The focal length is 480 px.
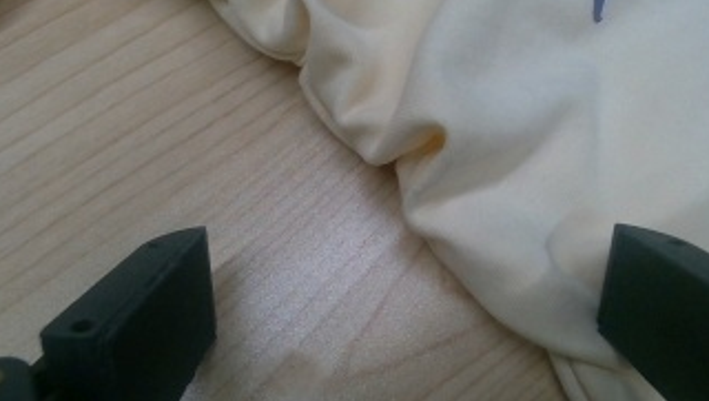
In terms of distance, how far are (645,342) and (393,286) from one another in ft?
0.160

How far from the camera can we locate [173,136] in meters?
0.120

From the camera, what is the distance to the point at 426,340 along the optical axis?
0.332ft

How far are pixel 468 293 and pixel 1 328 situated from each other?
0.101 metres

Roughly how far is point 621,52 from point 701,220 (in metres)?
0.043

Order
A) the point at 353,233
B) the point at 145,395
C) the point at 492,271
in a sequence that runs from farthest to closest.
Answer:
the point at 353,233 > the point at 492,271 > the point at 145,395

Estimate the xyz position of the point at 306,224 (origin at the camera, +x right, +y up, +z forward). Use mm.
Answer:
(-11, -6, 111)

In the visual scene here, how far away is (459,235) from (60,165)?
0.095 m

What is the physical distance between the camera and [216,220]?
11.1 cm

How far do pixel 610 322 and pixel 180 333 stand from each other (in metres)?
0.074

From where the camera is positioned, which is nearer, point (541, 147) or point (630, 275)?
point (630, 275)

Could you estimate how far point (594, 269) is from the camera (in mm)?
92

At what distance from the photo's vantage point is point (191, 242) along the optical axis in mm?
82

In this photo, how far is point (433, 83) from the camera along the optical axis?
0.094 meters

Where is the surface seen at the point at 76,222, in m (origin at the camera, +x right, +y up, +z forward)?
(-0.064, -0.005, 0.110)

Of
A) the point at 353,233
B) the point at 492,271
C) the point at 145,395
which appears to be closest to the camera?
the point at 145,395

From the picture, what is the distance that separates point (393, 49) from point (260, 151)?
0.131 ft

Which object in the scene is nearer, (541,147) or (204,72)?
(541,147)

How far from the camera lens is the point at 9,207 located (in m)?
0.111

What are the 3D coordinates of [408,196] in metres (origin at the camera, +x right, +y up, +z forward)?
(0.011, 0.001, 0.096)

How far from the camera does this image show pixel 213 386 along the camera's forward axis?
97mm

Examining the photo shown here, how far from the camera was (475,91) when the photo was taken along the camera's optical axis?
0.097 m

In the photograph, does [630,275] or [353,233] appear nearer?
[630,275]
